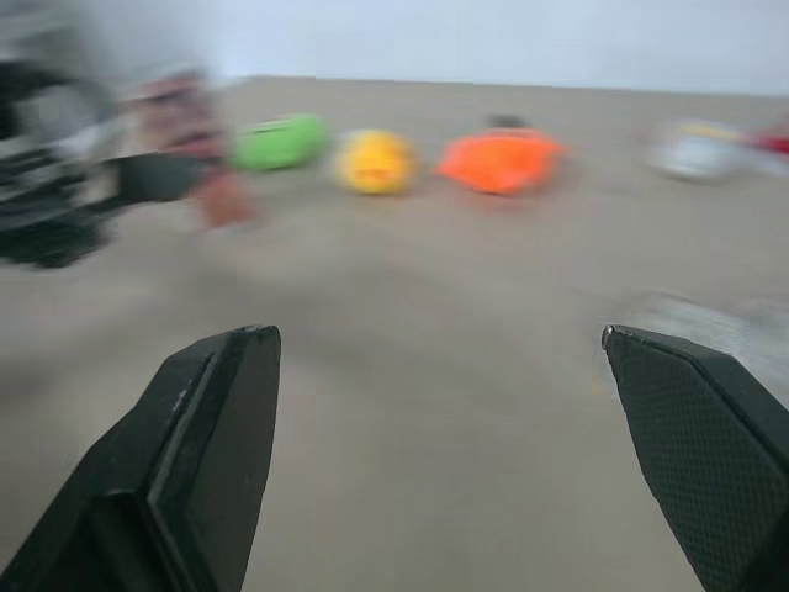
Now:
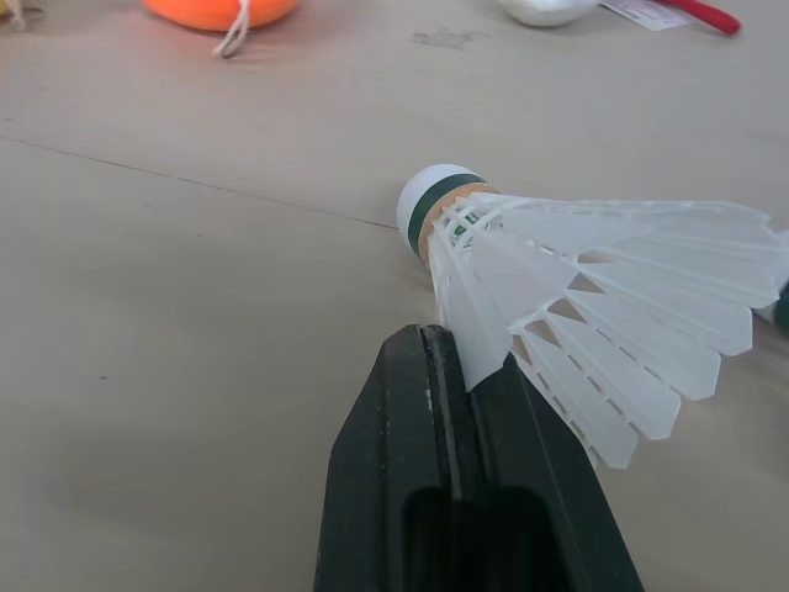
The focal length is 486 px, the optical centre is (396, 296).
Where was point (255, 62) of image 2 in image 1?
[523, 212]
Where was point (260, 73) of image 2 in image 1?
[527, 219]
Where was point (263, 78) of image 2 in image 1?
[528, 222]
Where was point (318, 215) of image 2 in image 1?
[559, 293]
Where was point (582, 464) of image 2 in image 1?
on the gripper
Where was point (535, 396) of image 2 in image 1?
on the gripper
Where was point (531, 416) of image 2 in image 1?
on the gripper
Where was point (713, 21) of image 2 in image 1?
out of view
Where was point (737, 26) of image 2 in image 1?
out of view
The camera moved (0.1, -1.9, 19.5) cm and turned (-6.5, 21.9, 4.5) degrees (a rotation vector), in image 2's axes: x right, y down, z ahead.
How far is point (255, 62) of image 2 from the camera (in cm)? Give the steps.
Match in image 1: (523, 212)
Lens distortion: small
Without the rotation = (523, 212) rotated by (6.5, -21.9, -4.5) degrees = (326, 153)
Parallax in y = 153 - 62 = 91 px
Pixels from centre = 153 - 296 = -143 px
Depth = (focal length · move down - pixels from centre · move ahead) / parallax = (486 · (-1.9) - (-143) · 19.5) / 91 = (-923.4 - (-2788.5)) / 91 = 1865.1 / 91 = 20.5 cm
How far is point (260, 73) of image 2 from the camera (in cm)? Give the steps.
Match in image 1: (527, 219)
Lens distortion: small
Without the rotation = (527, 219) rotated by (6.5, -21.9, -4.5) degrees = (330, 161)
Parallax in y = 161 - 73 = 88 px
Pixels from centre = 161 - 296 = -135 px
Depth = (focal length · move down - pixels from centre · move ahead) / parallax = (486 · (-1.9) - (-135) · 19.5) / 88 = (-923.4 - (-2632.5)) / 88 = 1709.1 / 88 = 19.4 cm
